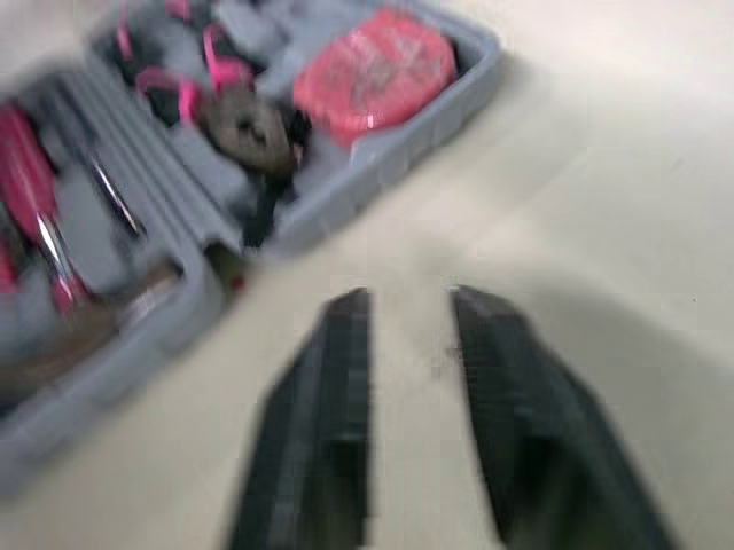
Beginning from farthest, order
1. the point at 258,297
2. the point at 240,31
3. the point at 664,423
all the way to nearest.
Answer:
1. the point at 240,31
2. the point at 258,297
3. the point at 664,423

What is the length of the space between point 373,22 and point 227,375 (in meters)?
0.142

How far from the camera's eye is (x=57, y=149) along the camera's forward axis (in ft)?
0.672

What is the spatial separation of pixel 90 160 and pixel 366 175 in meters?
0.129

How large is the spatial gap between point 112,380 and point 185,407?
0.081 ft

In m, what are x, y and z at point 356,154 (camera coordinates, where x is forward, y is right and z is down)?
(0.151, -0.004, -0.042)

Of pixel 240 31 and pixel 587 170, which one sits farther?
pixel 240 31

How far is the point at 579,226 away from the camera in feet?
0.426

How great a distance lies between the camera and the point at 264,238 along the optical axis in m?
0.142

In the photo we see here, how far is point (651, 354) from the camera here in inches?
4.32

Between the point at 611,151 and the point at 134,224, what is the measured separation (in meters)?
0.167

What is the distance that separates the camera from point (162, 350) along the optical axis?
14.1cm

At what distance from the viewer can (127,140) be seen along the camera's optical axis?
19.0 cm

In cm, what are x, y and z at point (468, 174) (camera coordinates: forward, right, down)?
(14.6, 3.3, -3.4)

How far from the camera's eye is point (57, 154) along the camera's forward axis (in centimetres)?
20.3

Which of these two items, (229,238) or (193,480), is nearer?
(193,480)

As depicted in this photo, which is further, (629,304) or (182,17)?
(182,17)

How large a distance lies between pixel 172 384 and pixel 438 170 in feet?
0.361

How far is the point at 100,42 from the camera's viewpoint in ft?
0.751

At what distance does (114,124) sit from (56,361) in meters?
0.110

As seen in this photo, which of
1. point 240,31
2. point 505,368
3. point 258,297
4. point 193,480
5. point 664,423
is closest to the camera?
point 505,368

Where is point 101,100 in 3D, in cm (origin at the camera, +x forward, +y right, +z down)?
(20.9, -12.6, -8.5)

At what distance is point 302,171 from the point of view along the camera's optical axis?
0.548 feet
